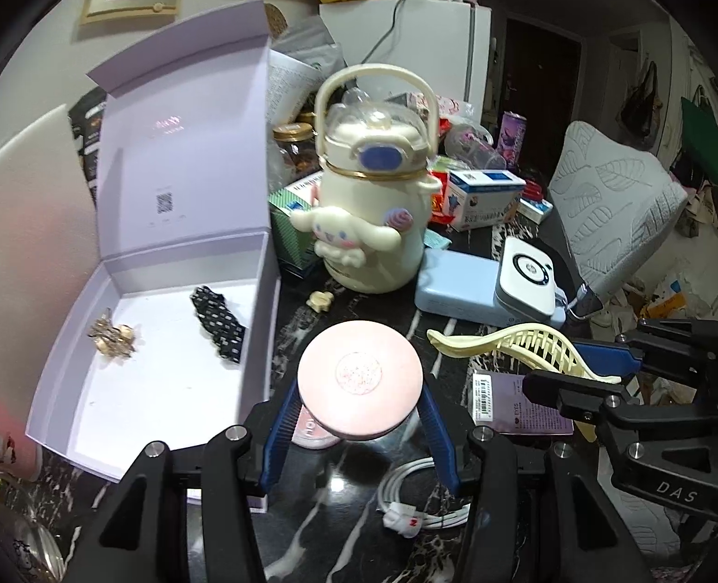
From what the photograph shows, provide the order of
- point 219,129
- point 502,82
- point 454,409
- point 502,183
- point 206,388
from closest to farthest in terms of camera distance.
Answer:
point 454,409 < point 206,388 < point 219,129 < point 502,183 < point 502,82

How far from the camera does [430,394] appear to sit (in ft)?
0.34

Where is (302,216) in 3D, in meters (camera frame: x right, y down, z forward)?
(-0.045, -0.060, 0.220)

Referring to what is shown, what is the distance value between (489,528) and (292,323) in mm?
227

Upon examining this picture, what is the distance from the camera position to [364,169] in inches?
7.01

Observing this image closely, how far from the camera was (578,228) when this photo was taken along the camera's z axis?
400 mm

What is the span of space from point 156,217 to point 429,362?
0.30 m

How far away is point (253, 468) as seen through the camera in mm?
64

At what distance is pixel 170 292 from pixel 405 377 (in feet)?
0.94

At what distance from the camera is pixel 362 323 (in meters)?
0.12

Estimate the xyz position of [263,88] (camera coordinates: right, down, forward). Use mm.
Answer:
(-91, -199, 213)

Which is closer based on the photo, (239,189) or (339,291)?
(239,189)

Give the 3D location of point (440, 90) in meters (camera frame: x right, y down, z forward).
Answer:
(0.231, -0.580, 0.641)

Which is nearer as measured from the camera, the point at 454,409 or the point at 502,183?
the point at 454,409

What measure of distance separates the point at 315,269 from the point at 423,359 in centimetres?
14.6

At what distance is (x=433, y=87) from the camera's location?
64.3 centimetres

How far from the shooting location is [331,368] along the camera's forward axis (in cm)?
10.9

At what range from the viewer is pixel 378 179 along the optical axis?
18.6 centimetres

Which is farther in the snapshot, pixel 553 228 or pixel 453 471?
pixel 553 228

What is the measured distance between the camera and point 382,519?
5.31 inches

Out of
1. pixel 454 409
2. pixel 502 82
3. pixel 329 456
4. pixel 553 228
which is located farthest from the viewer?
pixel 502 82

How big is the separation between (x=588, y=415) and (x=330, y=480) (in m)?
0.15

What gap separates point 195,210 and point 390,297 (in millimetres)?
211
